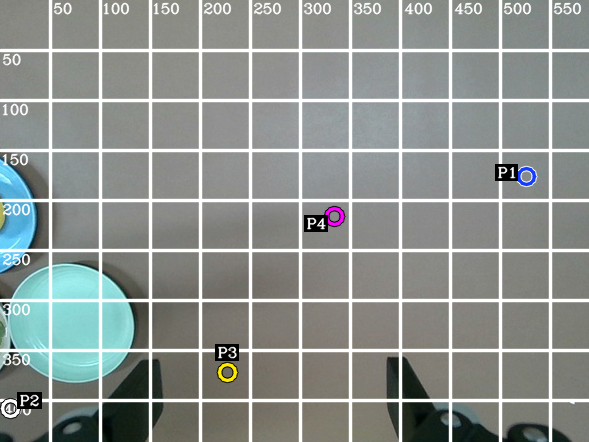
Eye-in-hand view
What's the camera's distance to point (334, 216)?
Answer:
23.5 inches
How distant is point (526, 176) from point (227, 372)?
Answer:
22.5 inches
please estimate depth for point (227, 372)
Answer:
24.9 inches
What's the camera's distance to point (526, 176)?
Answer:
23.1 inches
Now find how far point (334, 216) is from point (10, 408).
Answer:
24.8 inches
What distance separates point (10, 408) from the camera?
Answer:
25.4 inches
